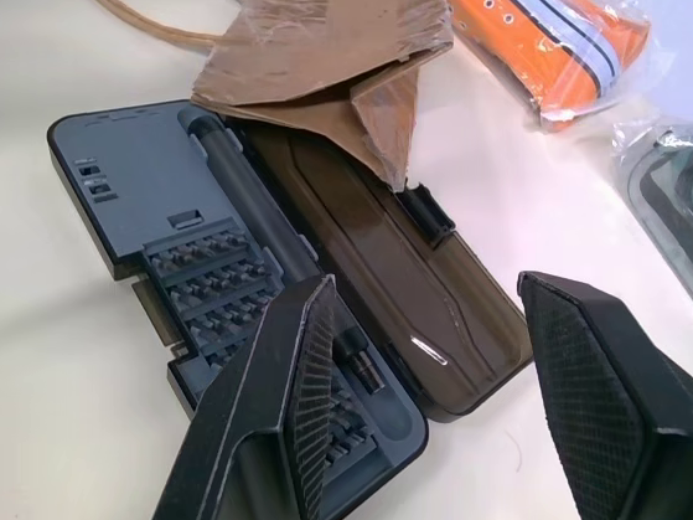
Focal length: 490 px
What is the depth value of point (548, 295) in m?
0.085 m.
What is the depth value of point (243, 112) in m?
0.236 m.
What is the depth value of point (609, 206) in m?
0.395 m.
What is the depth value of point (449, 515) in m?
0.196 m.
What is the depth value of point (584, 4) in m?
0.387 m.
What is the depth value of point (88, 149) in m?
0.210 m.
